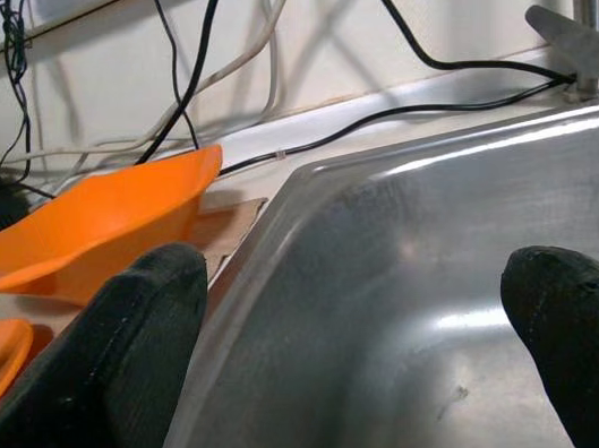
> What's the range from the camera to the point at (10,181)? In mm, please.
About 648 mm
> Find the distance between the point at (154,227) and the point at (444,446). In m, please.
About 0.264 m
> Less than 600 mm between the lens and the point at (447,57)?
Yes
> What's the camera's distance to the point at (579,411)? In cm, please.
About 7.5 cm
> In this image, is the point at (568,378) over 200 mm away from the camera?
No
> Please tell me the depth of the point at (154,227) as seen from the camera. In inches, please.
About 11.0 in
